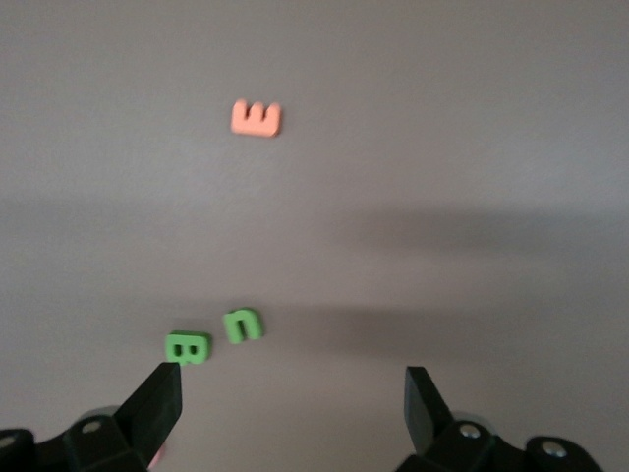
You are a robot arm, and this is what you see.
How far must the arm move sideways so the gripper is aligned with the small green letter seen at 187,346? No need to be exact.
=> 9 centimetres left
Along the line the hand is pointing, how far ahead of the fingertips does the small green letter seen at 187,346 lie? No need to be exact.
=> 12 centimetres
